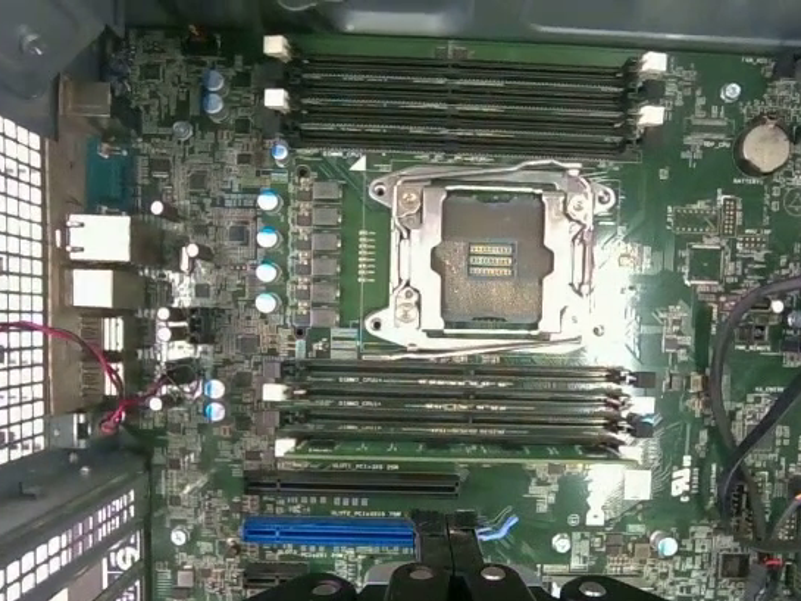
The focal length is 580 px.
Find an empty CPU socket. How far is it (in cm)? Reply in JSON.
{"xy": [491, 257], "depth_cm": 24.1}
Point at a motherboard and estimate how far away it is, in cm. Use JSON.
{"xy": [690, 294], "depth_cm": 24.7}
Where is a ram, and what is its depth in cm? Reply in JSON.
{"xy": [454, 445], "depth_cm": 24.8}
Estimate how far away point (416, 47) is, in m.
0.236
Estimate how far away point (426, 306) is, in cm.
23.8
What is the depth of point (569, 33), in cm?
23.3
